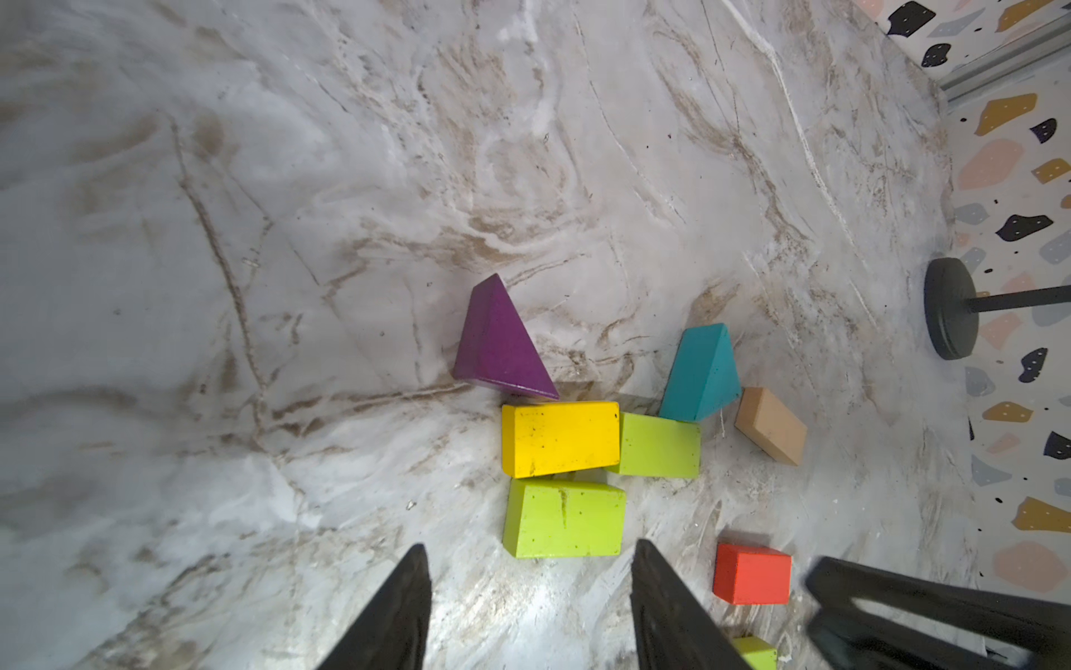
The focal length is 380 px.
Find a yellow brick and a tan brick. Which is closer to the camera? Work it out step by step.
Yellow brick: pixel (559, 436), depth: about 17.7 cm
Tan brick: pixel (767, 422), depth: about 25.3 cm
Depths: 17.7 < 25.3
Answer: yellow brick
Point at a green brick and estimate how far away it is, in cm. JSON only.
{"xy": [563, 517], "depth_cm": 17.5}
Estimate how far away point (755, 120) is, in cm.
29.3
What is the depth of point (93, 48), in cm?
12.1
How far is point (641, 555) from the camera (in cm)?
8.8
